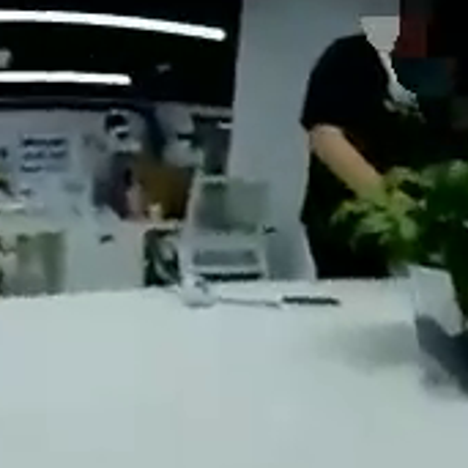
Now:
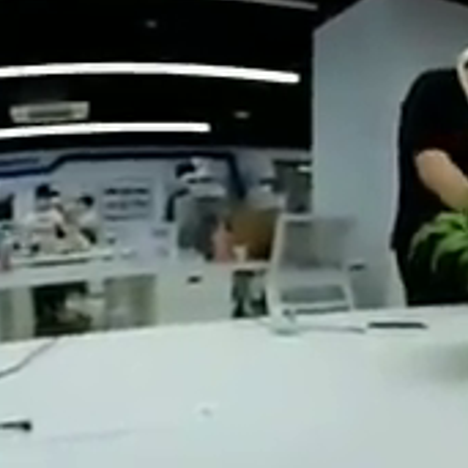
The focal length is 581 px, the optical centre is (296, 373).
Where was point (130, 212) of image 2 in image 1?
[45, 164]
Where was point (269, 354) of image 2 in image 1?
[183, 329]
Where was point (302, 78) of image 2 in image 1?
[228, 34]
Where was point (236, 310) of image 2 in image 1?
[148, 272]
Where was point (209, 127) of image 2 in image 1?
[130, 79]
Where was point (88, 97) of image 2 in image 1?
[11, 45]
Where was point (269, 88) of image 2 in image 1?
[193, 43]
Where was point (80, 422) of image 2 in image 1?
out of view
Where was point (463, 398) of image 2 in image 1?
[382, 385]
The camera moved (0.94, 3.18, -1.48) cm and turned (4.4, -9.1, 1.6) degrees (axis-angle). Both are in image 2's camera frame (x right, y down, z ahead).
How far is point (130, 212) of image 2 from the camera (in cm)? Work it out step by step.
Match in image 1: (45, 164)
Lens distortion: too large to triangulate
Depth: about 471.3 cm
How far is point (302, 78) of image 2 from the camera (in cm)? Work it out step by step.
Match in image 1: (228, 34)
Lens distortion: too large to triangulate
Depth: about 468.2 cm
